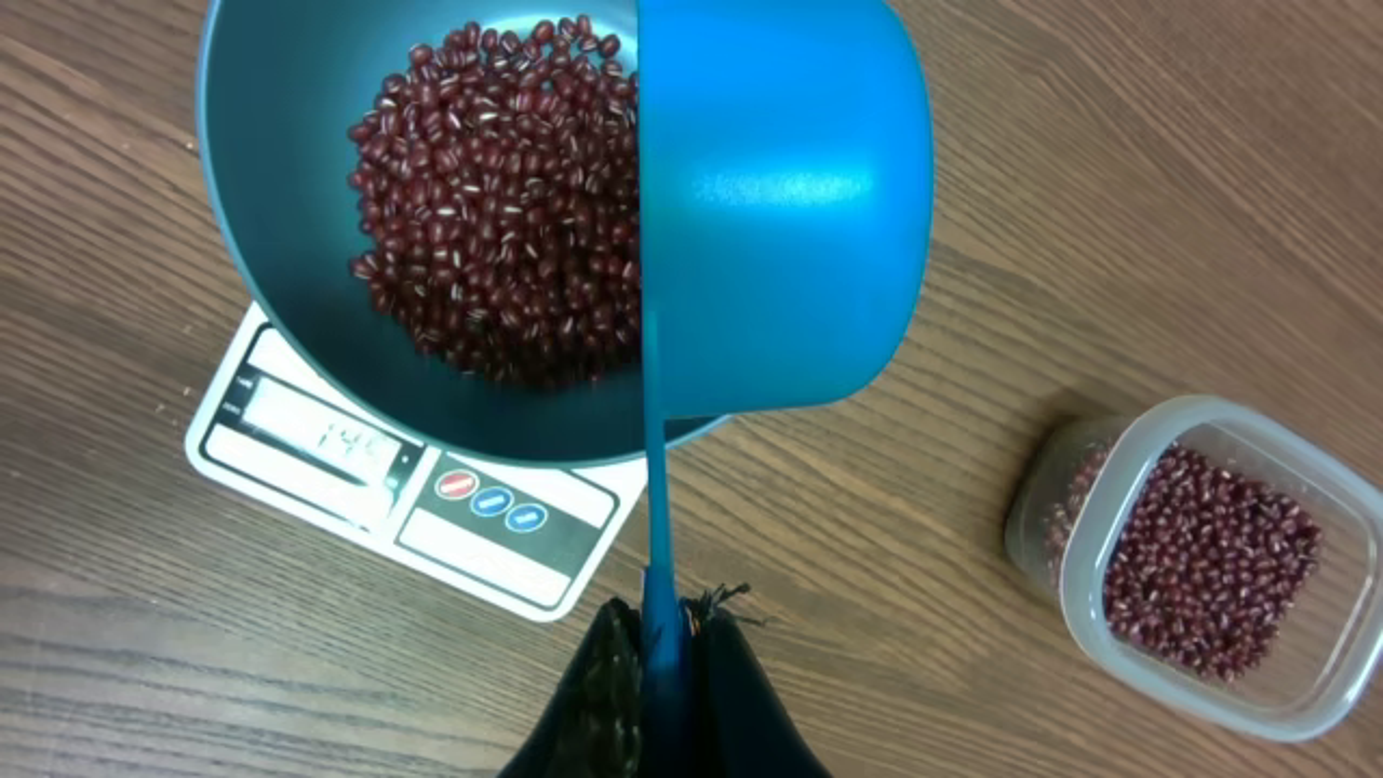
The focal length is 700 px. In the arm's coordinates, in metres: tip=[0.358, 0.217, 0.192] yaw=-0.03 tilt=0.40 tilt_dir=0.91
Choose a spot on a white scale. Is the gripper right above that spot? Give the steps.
White scale: pixel (502, 528)
Spot straight below the gripper: (599, 477)
Gap right in the image ≈ -0.027 m
Gap up in the image ≈ -0.039 m
Image right, in the arm's axes = (cos(yaw), sin(yaw)) = (cos(-0.03), sin(-0.03)) = (1.000, -0.030)
Image up, in the arm's axes = (-sin(yaw), cos(yaw)) = (0.030, 1.000)
Move = gap right × image right + gap up × image up = -0.027 × (1.000, -0.030) + (-0.039) × (0.030, 1.000) = (-0.028, -0.038) m
Target = tip + move = (0.358, 0.217) + (-0.028, -0.038) = (0.330, 0.179) m
Length of the move = √((-0.028)² + (-0.038)²) = 0.047 m
Lined up (within 0.02 m)? 0.047 ≥ 0.02, so no
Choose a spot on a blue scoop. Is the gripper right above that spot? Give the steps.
Blue scoop: pixel (785, 122)
Spot straight below the gripper: (599, 477)
Gap right in the image ≈ 0.025 m
Gap up in the image ≈ 0.077 m
Image right, in the arm's axes = (cos(yaw), sin(yaw)) = (cos(-0.03), sin(-0.03)) = (1.000, -0.030)
Image up, in the arm's axes = (-sin(yaw), cos(yaw)) = (0.030, 1.000)
Move = gap right × image right + gap up × image up = 0.025 × (1.000, -0.030) + 0.077 × (0.030, 1.000) = (0.027, 0.076) m
Target = tip + move = (0.358, 0.217) + (0.027, 0.076) = (0.385, 0.293) m
Length of the move = √(0.027² + 0.076²) = 0.081 m
Lined up (within 0.02 m)? 0.081 ≥ 0.02, so no
